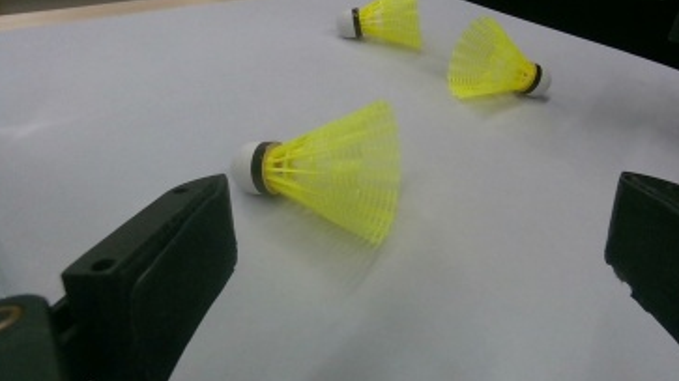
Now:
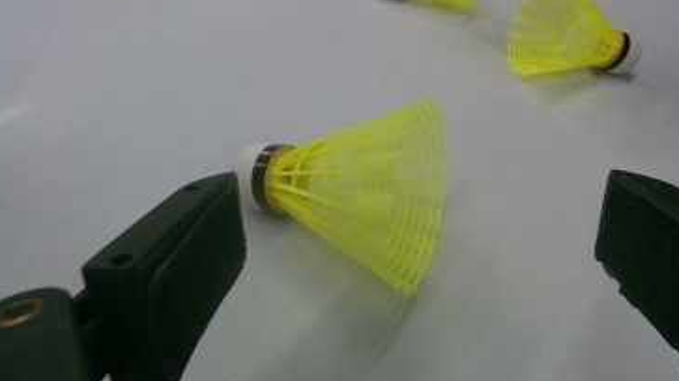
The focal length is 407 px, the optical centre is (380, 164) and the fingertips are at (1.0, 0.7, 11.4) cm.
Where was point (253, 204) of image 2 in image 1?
[251, 189]
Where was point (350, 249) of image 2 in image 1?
[328, 219]
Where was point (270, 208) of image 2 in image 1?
[265, 190]
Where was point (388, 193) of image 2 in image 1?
[356, 177]
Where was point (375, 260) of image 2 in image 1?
[347, 227]
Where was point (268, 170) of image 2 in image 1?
[264, 159]
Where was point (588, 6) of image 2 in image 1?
[508, 44]
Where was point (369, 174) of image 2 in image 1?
[340, 162]
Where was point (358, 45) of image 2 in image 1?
[325, 76]
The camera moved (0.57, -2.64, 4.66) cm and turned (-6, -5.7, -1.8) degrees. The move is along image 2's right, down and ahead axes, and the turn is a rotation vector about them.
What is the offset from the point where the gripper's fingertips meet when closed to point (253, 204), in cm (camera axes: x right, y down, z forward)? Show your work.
Same point in image 1: (251, 189)
Lens distortion: small
Without the rotation = (251, 189) rotated by (6, 5.7, 1.8) degrees = (294, 143)
Shift in y = 143 - 204 = -61 px
Pixels from centre = 143 - 164 = -21 px
Depth = (focal length * move down - pixels from centre * move ahead) / shift = (407 * (-2.64) - (-21) * 4.66) / (-61) = (-1074.48 - (-97.86)) / (-61) = -976.62 / (-61) = 16.0 cm
Right of the camera = (x - centre x) * depth / focal length = (253 - 380) * 16.0 / 407 = -5.0 cm
Down from the camera = (y - centre y) * depth / focal length = (204 - 164) * 16.0 / 407 = 1.6 cm
From the fingertips = (right, down, depth) - fingertips = (-5.0, 1.6, 16.0) - (1.0, 0.7, 11.4) = (-6.0, 0.9, 4.6) cm
Would the fingertips close on that exact spot? no
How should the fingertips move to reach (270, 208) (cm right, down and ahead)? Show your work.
Same point in image 1: (265, 190)
Lens distortion: small
Without the rotation = (265, 190) rotated by (6, 5.7, 1.8) degrees = (308, 144)
Shift in y = 144 - 208 = -64 px
Pixels from centre = 144 - 164 = -20 px
Depth = (focal length * move down - pixels from centre * move ahead) / shift = (407 * (-2.64) - (-20) * 4.66) / (-64) = (-1074.48 - (-93.2)) / (-64) = -981.28 / (-64) = 15.3 cm
Right of the camera = (x - centre x) * depth / focal length = (270 - 380) * 15.3 / 407 = -4.1 cm
Down from the camera = (y - centre y) * depth / focal length = (208 - 164) * 15.3 / 407 = 1.7 cm
From the fingertips = (right, down, depth) - fingertips = (-4.1, 1.7, 15.3) - (1.0, 0.7, 11.4) = (-5.1, 1.0, 3.9) cm
Would the fingertips close on that exact spot? no
